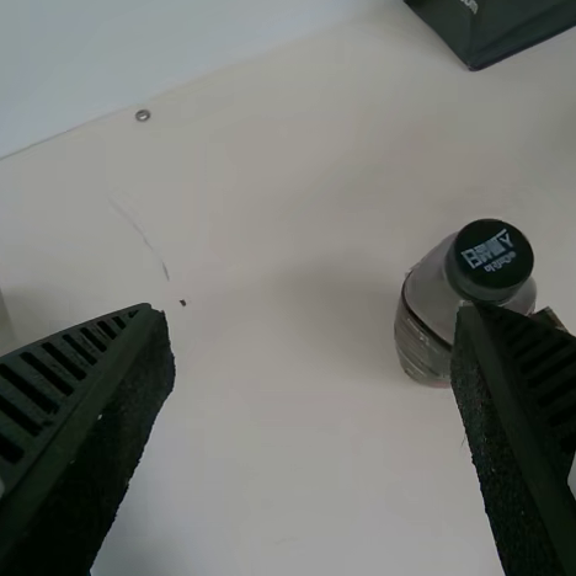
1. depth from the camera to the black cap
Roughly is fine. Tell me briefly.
Around 226 mm.
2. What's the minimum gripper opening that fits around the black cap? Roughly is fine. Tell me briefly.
Close to 42 mm.
